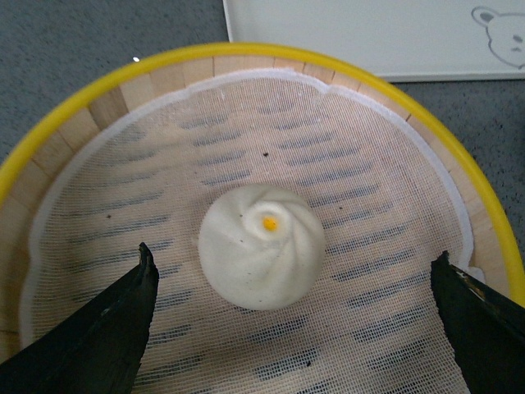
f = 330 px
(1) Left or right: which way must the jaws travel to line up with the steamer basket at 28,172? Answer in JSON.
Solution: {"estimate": "left"}
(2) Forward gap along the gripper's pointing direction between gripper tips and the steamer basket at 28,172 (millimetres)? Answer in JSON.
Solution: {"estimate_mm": 45}
